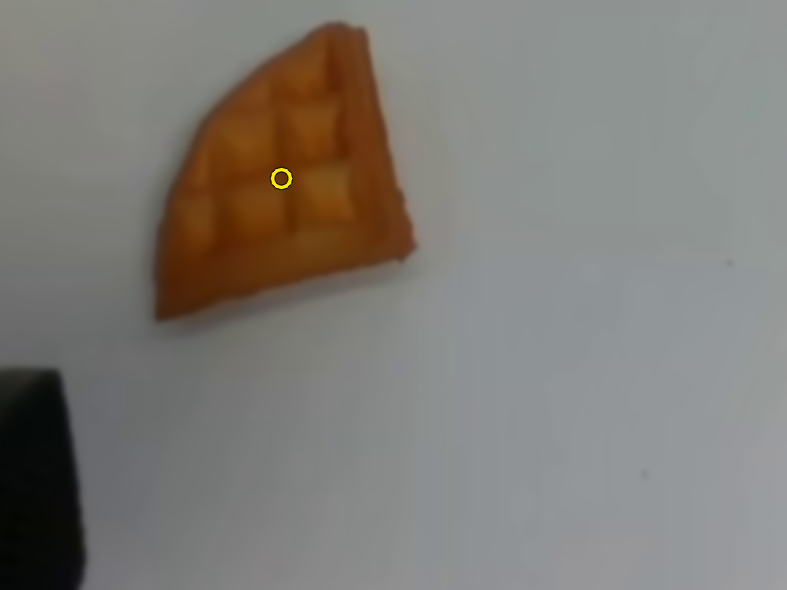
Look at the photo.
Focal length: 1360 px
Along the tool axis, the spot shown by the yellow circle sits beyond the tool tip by 30.8 cm.
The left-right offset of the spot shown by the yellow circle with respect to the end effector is 8.4 cm left.
